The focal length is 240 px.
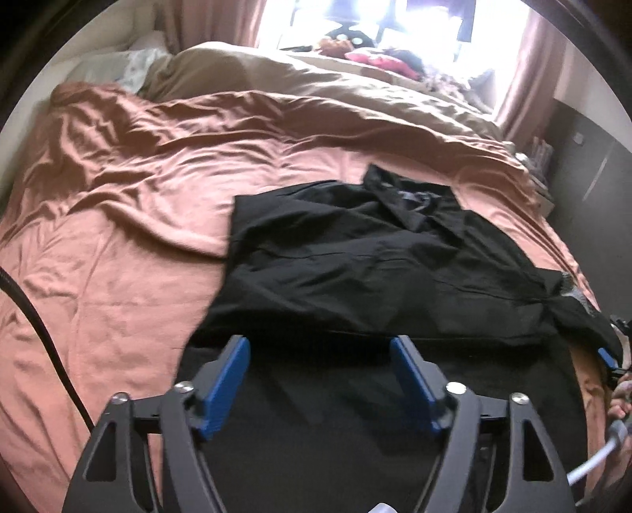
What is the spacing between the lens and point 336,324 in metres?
0.180

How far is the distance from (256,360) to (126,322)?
13.2cm

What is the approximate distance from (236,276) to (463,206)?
1.496 feet

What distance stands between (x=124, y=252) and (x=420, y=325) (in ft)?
1.058

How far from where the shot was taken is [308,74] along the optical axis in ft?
2.030

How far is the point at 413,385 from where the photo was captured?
79 mm

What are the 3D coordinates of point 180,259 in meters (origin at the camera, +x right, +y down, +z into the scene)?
(-0.144, -0.013, 0.226)

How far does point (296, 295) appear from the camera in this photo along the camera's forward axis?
0.615 ft

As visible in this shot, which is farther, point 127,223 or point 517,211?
point 517,211

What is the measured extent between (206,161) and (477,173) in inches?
24.94

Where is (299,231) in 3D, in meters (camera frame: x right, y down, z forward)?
(-0.018, -0.042, 0.247)

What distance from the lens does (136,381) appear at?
139mm

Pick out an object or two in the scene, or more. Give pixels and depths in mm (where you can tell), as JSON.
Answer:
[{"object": "bright window", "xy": [372, 24]}, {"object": "black cable", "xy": [47, 336]}, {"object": "salmon bed sheet", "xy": [118, 236], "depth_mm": 229}, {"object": "tan duvet", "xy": [316, 79], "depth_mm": 623}, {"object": "large black garment", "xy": [355, 257], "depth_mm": 223}]

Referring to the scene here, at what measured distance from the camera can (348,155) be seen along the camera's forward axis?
17.34 inches

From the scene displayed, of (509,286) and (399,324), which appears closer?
(399,324)

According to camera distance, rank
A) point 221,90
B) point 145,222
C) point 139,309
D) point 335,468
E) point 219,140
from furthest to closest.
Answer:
point 221,90, point 219,140, point 145,222, point 139,309, point 335,468

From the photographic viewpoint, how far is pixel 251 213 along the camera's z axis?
255 mm

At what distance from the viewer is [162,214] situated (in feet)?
0.876
